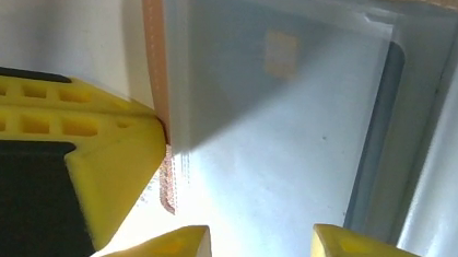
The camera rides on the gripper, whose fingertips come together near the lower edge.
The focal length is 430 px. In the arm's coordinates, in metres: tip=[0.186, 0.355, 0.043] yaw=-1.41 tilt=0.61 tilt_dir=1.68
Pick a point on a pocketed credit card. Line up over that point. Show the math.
Pocketed credit card: pixel (274, 120)
Spot straight below the gripper: (310, 194)
Error right in the image ≈ -0.011 m
Error up in the image ≈ 0.018 m
Image right, in the arm's axes = (cos(yaw), sin(yaw)) = (cos(-1.41), sin(-1.41)) = (0.160, -0.987)
Image up, in the arm's axes = (-sin(yaw), cos(yaw)) = (0.987, 0.160)
Move = error right × image right + error up × image up = -0.011 × (0.160, -0.987) + 0.018 × (0.987, 0.160) = (0.016, 0.014) m
Goal = tip + move = (0.186, 0.355) + (0.016, 0.014) = (0.202, 0.369) m
Distance to move = √(0.016² + 0.014²) = 0.021 m
Lined up before moving (within 0.02 m)? 0.021 ≥ 0.02, so no
